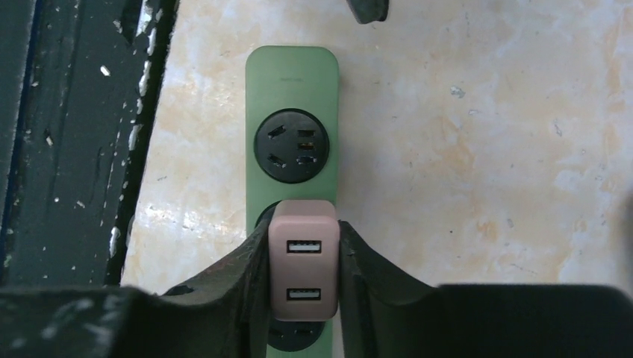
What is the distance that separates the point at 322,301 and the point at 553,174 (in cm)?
16.5

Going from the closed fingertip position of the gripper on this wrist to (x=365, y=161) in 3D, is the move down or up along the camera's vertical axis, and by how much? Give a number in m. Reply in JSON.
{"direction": "up", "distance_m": 0.032}

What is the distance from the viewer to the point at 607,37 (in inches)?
7.19

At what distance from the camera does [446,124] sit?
0.19 meters

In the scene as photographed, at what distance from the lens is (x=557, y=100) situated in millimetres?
186

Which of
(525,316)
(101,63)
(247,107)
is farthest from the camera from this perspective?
(101,63)

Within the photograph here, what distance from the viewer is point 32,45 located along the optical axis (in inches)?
6.88

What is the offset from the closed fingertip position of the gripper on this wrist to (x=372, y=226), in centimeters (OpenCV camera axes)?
(3.8, 0.7, 4.5)

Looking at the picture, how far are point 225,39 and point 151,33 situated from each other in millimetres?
41

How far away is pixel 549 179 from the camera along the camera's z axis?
0.629 feet

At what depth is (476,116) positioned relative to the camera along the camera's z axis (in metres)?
0.19

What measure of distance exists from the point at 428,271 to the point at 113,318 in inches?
7.57

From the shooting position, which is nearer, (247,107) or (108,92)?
(247,107)

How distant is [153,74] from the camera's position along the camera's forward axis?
0.594 ft

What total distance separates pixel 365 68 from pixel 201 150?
0.10m

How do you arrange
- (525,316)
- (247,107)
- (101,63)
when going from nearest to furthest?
(525,316) → (247,107) → (101,63)

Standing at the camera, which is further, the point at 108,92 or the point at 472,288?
the point at 108,92

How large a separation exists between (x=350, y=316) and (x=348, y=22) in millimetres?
153

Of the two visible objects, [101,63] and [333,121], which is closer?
[333,121]

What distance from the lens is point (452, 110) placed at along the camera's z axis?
0.611 ft

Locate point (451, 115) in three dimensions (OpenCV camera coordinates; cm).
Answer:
(7.8, -3.8, 18.7)

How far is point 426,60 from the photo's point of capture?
0.18 metres

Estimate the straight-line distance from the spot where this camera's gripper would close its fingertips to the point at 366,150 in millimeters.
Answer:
64

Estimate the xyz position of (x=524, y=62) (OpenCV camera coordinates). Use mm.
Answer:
(119, -68, 184)

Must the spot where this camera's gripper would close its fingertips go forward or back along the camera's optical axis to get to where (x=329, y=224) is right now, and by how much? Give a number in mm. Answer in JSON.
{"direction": "back", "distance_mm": 34}

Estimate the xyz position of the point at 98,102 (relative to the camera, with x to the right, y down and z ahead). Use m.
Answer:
(-0.124, -0.045, 0.181)

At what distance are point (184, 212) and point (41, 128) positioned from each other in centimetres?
9.2
